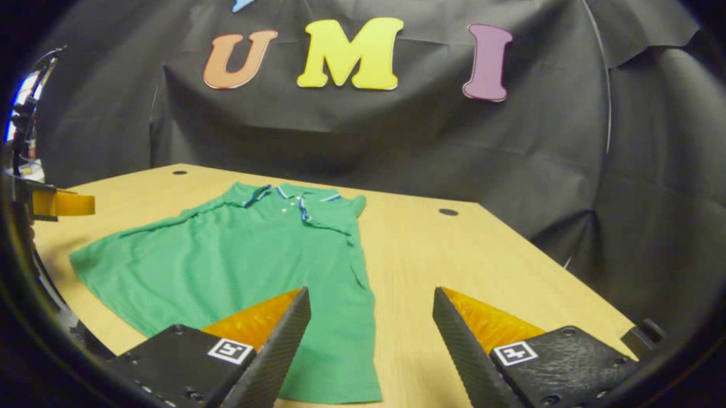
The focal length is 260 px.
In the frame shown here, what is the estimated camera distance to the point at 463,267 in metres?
0.37

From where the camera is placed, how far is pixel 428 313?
26.5 cm

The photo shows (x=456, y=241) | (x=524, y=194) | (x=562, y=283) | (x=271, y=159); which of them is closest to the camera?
(x=562, y=283)

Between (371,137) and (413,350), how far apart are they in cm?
68.8

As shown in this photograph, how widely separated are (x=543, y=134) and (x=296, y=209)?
0.78 m

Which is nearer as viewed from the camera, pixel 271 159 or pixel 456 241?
pixel 456 241

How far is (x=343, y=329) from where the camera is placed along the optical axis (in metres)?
0.23

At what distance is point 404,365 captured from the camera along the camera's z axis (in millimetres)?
187

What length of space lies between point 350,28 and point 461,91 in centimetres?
45.8

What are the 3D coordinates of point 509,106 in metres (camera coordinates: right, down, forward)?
(0.470, -0.345, 0.646)

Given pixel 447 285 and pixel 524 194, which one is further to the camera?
pixel 524 194

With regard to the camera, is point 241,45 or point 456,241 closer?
point 456,241

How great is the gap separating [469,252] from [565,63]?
2.737 ft

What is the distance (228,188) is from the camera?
0.62 meters

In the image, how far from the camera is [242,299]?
0.817ft

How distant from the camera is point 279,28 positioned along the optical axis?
69.5 centimetres

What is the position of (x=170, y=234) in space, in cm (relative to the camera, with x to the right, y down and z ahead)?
(-33.0, 6.9, 33.5)

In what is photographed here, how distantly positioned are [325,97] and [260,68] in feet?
1.01

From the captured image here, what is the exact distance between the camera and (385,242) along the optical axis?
0.44 meters

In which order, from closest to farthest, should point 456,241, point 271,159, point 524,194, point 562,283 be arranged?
point 562,283 → point 456,241 → point 524,194 → point 271,159

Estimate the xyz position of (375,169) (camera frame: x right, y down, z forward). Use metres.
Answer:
(0.042, -0.127, 0.803)

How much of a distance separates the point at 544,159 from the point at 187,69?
4.738 feet

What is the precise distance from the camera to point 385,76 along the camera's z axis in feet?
2.26
